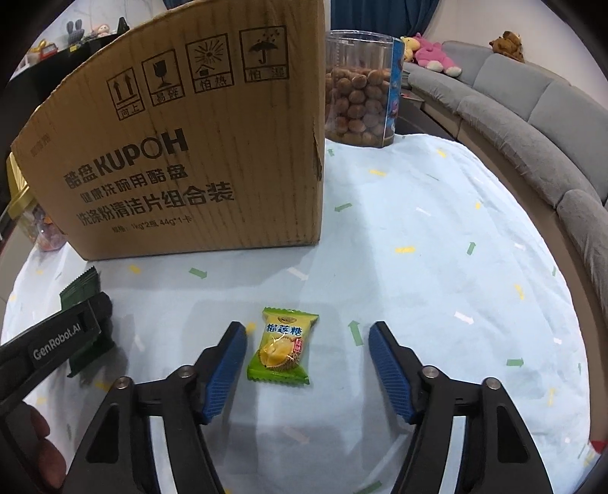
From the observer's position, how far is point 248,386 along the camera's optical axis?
106mm

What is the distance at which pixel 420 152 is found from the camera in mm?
240

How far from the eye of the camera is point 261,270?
15.0 centimetres

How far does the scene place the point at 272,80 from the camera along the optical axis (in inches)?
2.74

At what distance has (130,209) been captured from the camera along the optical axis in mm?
115

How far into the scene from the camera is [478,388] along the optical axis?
0.207 ft

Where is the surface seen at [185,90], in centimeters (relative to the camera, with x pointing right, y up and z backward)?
(-5.0, 7.0, -6.7)

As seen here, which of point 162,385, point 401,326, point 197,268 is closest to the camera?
point 162,385

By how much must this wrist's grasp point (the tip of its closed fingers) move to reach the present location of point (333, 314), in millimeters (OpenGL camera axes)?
(13, 7, -1)

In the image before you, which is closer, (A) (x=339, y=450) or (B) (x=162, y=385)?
(B) (x=162, y=385)

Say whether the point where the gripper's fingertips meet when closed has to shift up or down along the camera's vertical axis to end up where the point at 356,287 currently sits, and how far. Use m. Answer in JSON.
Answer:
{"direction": "up", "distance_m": 0.021}

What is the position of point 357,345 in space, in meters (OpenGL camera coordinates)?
(0.027, -0.045, -0.118)

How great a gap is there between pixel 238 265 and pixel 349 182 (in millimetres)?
122

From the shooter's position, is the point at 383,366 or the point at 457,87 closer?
the point at 383,366

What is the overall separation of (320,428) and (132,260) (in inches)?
7.32

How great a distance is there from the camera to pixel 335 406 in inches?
3.92

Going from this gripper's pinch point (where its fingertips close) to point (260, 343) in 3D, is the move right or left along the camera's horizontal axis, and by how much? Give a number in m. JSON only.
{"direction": "left", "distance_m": 0.027}

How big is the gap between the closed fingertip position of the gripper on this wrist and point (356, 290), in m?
0.035

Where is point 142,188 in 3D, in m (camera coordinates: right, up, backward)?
(-0.094, 0.041, -0.104)

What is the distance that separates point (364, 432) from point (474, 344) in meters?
0.084

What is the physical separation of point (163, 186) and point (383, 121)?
234mm

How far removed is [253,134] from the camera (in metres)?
0.089

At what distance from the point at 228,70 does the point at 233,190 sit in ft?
0.208

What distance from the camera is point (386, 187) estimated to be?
198 mm

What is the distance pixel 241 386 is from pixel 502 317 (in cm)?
17.3

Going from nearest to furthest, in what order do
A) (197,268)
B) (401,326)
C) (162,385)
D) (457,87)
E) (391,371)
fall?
(162,385) → (391,371) → (401,326) → (197,268) → (457,87)
